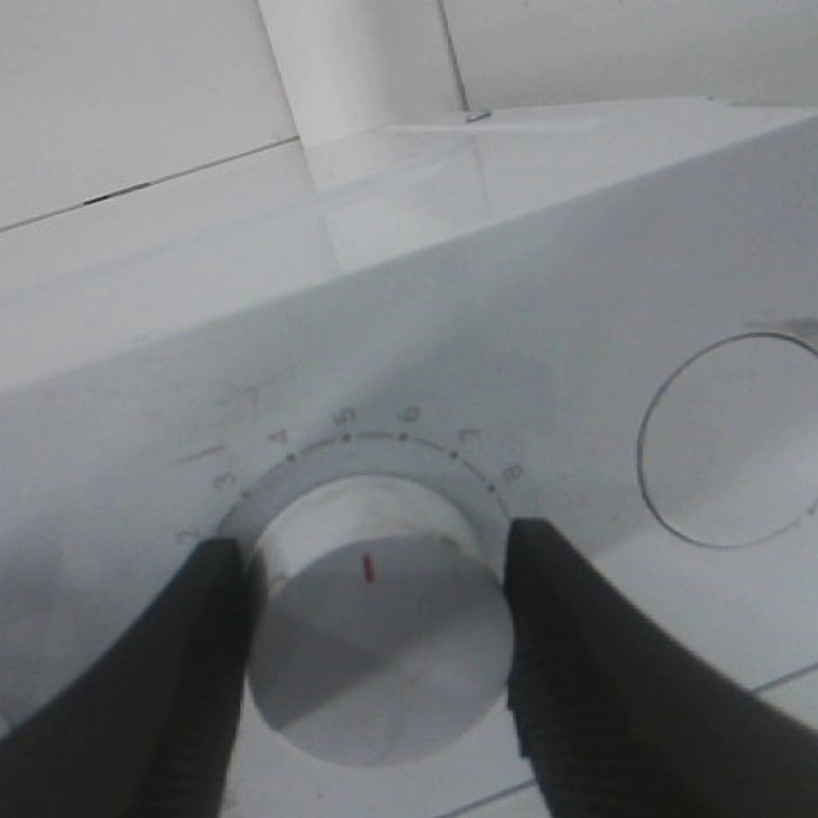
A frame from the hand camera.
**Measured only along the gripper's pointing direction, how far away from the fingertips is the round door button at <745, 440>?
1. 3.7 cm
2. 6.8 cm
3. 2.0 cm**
3

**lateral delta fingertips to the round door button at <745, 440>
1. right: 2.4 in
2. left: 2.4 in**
1

